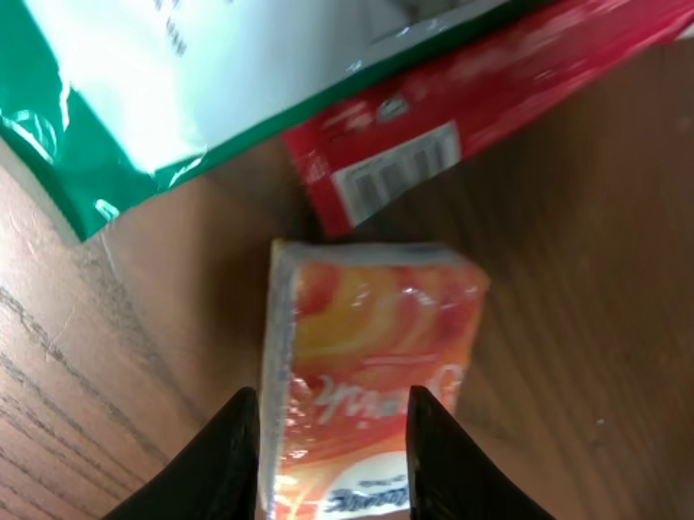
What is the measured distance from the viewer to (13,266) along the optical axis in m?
0.107

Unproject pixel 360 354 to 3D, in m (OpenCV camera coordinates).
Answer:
(0.003, 0.022, 0.109)

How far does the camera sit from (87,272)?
0.370 ft

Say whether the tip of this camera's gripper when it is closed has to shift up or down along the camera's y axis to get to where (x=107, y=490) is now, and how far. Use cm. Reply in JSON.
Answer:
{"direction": "down", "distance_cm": 3.1}

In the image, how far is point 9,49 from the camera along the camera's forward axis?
0.287 ft

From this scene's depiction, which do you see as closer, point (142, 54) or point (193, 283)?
point (142, 54)

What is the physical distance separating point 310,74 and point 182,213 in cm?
4.6

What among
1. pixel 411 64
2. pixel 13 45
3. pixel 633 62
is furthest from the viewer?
pixel 633 62

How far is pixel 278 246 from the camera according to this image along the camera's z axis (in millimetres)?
124

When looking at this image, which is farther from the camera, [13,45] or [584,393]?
[584,393]

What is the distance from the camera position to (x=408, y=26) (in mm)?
110

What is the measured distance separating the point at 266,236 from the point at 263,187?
1.3 centimetres

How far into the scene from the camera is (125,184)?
10.3cm

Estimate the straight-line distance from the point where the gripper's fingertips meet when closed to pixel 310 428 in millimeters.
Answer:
17

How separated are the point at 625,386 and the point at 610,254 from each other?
0.200ft

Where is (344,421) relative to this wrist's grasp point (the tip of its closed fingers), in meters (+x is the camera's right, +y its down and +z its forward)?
(0.003, 0.004, 0.018)

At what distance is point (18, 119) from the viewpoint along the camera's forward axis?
9.2 cm

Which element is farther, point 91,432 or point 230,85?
point 91,432

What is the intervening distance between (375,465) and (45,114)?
0.111 metres

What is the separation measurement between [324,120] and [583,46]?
7.5 cm

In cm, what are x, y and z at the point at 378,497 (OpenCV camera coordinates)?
(0.8, 6.2, 12.3)

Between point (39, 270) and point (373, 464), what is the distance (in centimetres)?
9.5

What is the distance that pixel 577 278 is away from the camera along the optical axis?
0.555 ft

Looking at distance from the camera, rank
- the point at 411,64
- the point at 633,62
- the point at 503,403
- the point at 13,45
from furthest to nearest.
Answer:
the point at 503,403 > the point at 633,62 > the point at 411,64 > the point at 13,45

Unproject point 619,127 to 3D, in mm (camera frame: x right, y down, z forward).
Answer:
(90, -44, 157)

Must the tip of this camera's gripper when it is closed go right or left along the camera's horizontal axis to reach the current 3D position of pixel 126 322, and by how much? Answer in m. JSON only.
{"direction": "left", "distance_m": 0.053}

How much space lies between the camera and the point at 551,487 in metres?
0.197
